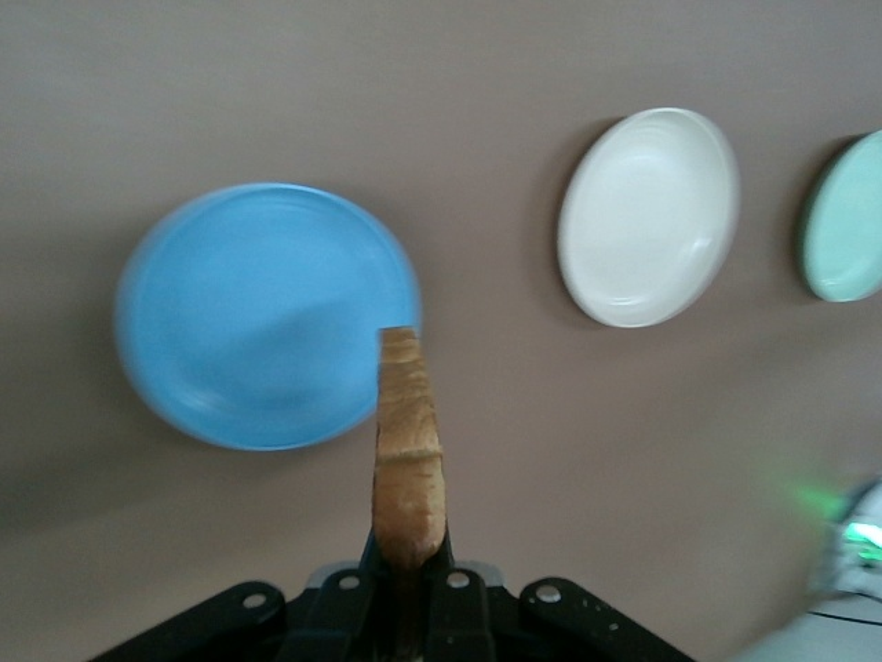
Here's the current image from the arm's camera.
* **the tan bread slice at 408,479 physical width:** 0.016 m
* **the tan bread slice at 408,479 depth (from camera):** 0.130 m
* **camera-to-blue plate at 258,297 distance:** 0.387 m
